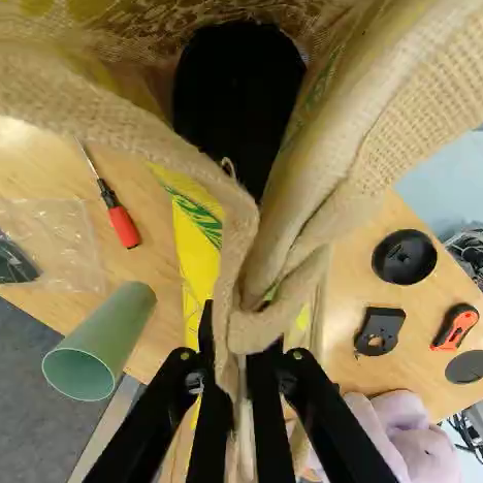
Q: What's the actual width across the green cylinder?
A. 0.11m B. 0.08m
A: B
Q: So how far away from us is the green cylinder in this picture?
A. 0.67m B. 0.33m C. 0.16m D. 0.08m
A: B
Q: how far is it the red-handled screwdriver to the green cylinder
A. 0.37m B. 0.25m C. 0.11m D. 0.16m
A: D
